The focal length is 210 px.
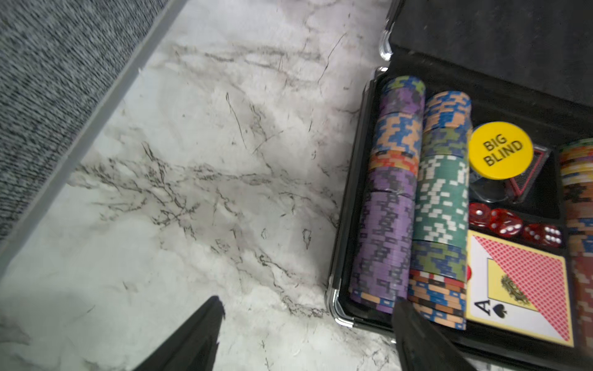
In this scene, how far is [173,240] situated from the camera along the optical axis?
167 millimetres

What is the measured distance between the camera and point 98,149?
6.98 inches

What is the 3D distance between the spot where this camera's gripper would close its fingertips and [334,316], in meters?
0.055

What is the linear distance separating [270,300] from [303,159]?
0.117 meters

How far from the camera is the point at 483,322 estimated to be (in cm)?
15.4

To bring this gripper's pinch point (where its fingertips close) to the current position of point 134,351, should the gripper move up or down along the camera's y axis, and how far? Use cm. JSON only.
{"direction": "down", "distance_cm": 5.9}

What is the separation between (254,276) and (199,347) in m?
0.089

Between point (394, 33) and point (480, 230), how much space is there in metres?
0.186

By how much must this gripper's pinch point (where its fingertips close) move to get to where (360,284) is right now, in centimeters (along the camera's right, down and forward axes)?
(4.1, 1.1, 4.5)

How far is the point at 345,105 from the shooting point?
0.214 metres

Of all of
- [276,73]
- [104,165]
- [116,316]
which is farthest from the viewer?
[276,73]

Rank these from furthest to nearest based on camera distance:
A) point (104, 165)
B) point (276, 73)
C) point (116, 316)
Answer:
point (276, 73) → point (104, 165) → point (116, 316)

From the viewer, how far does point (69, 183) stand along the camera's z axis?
16.8 cm

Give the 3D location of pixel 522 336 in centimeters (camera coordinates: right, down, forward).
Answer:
(16.8, 10.6, 15.7)

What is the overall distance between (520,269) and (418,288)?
0.099 meters

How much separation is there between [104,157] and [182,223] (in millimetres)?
87

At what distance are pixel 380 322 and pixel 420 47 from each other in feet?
0.741

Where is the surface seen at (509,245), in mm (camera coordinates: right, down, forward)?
(176, 46, 174)

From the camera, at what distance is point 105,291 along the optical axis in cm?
15.3

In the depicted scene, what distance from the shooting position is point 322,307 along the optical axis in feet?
0.548

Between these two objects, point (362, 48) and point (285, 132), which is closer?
point (285, 132)

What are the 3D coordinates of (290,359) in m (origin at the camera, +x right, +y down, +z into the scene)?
(-0.007, 0.121, 0.156)

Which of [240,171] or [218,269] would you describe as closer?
[218,269]

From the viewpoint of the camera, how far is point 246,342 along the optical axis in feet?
0.511

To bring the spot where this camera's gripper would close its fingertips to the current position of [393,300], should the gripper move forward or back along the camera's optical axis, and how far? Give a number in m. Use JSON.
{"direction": "forward", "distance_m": 0.036}

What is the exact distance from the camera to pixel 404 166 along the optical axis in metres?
0.162

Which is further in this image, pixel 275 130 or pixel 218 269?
pixel 275 130
